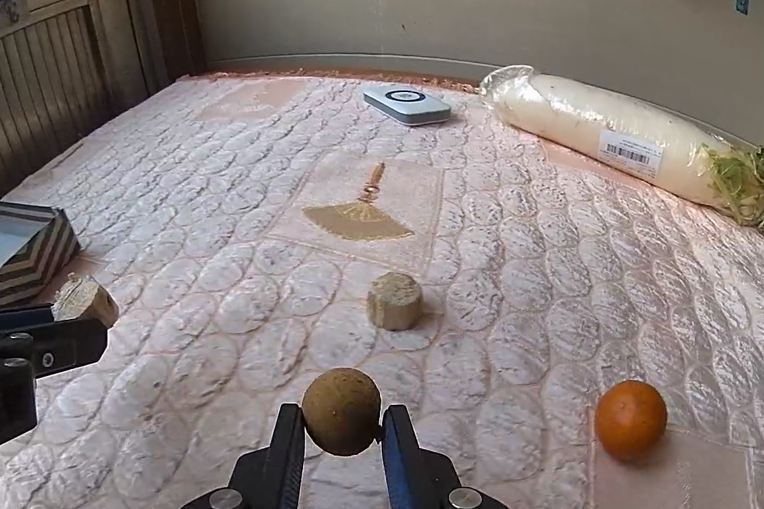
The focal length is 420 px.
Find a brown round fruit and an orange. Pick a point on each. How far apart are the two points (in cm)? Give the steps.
Brown round fruit: pixel (340, 405), depth ≈ 11.4 cm
Orange: pixel (630, 417), depth ≈ 13.2 cm
Difference across the image ≈ 11.5 cm
Depth difference = 13.2 − 11.4 = 1.8 cm
Total distance = √(difference across the image² + depth difference²) = √(11.5² + 1.8²) = 11.6 cm
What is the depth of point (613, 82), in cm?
52.7
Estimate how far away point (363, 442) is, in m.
0.117
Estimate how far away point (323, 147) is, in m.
0.354
